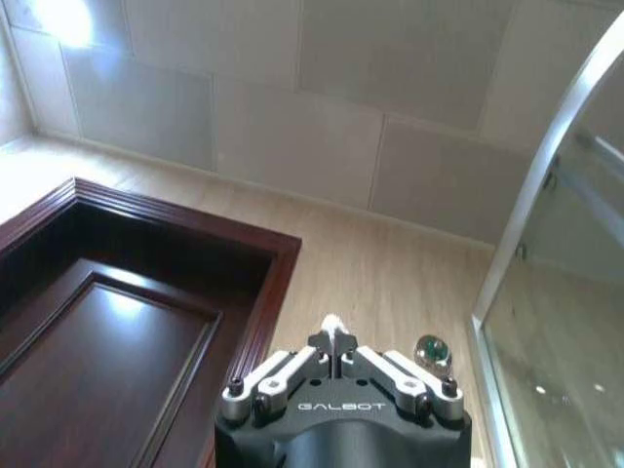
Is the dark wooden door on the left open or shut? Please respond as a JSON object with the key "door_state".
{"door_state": "shut"}
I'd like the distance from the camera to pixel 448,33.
0.921 metres.
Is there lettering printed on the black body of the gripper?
Yes, there is.
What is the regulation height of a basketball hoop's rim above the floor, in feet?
10 feet
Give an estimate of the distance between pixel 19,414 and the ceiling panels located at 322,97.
1.018 metres.
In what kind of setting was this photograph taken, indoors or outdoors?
Indoors
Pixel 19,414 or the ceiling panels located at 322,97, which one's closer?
Pixel 19,414.
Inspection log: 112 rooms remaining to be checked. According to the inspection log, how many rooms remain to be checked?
112 rooms
